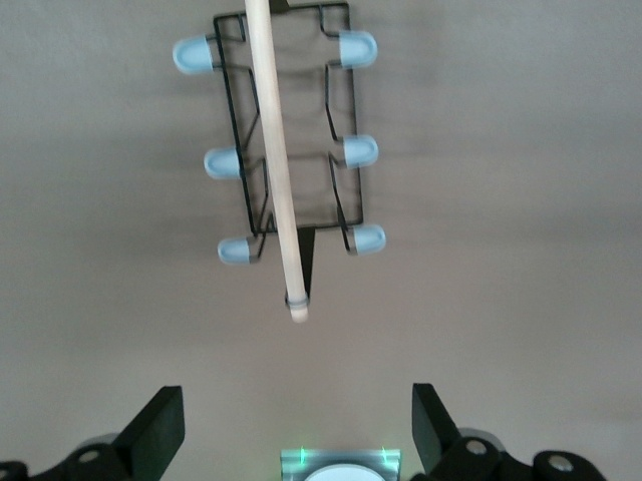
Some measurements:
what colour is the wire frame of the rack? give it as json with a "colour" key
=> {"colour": "black"}
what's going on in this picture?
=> a black wire rack with light blue tips and a pale wooden stick over it sits on a plain greyish surface, with two dark gripper fingers at the bottom of the view.
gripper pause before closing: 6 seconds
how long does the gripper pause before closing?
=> 6 seconds
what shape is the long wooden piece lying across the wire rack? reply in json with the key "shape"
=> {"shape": "cylindrical"}
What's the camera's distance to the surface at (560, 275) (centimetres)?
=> The surface at (560, 275) sits about 49.0 centimeters away.
